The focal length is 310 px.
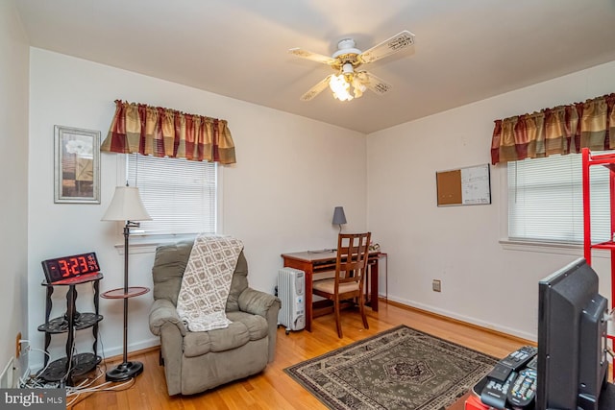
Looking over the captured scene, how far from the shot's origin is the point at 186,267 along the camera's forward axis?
2.67 m

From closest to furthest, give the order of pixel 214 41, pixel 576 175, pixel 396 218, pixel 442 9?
1. pixel 442 9
2. pixel 214 41
3. pixel 576 175
4. pixel 396 218

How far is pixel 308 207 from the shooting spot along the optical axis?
3.98 metres

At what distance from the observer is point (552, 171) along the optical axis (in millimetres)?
2908

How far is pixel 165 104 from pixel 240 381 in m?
2.50

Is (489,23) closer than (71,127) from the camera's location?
Yes

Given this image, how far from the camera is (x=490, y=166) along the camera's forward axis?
10.9 ft

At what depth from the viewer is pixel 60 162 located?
242 centimetres

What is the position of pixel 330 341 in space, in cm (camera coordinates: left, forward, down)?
(-22, 302, 134)

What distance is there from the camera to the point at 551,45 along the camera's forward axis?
2305 millimetres

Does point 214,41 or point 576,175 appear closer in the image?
point 214,41

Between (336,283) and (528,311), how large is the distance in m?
1.87

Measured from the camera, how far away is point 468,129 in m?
3.51

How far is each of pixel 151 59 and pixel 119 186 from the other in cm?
107

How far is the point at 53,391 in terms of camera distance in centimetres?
180

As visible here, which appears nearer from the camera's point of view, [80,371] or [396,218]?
[80,371]

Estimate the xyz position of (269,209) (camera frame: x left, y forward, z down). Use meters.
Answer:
(0.44, 3.61, 0.06)

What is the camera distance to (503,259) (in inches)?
126

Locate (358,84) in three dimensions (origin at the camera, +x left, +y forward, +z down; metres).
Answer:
(-0.37, 2.25, -0.88)

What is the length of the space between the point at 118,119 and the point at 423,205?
3.44 meters

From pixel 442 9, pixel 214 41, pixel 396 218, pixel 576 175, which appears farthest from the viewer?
pixel 396 218

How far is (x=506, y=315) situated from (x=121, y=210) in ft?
12.0

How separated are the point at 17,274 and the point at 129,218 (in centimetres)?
75
